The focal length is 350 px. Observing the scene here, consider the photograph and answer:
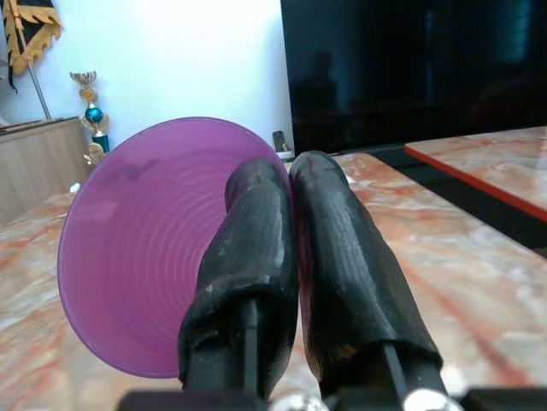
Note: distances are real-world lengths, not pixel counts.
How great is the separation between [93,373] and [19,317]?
6.48 inches

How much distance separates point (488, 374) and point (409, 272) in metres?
0.145

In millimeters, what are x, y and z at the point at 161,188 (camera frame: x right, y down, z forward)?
(-37, -4, 116)

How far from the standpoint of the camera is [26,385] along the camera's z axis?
29.4cm

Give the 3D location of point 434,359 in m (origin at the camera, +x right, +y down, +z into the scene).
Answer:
(0.030, 0.029, 0.063)

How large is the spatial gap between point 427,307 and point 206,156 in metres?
0.298

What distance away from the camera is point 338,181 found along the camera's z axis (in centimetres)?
8.2

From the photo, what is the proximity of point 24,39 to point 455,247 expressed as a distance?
1.506 m

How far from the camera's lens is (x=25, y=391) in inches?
11.35

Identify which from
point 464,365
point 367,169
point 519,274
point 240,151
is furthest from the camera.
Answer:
point 367,169

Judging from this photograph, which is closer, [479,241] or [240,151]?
[240,151]

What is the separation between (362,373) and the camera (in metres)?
0.064

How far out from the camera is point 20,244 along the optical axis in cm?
60.9

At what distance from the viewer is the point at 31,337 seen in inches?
13.94

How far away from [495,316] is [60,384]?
0.383 meters

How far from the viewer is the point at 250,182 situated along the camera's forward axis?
8.0cm

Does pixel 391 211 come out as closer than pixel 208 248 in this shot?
No

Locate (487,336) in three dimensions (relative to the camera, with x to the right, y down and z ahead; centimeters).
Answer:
(18.0, 11.3, 28.8)

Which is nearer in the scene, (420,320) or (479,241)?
(420,320)

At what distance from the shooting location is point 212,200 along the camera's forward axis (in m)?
0.124

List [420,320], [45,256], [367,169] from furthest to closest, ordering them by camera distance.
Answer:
[367,169], [45,256], [420,320]

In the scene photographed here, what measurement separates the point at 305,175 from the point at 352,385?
4.8cm

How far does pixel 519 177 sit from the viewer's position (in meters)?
0.617
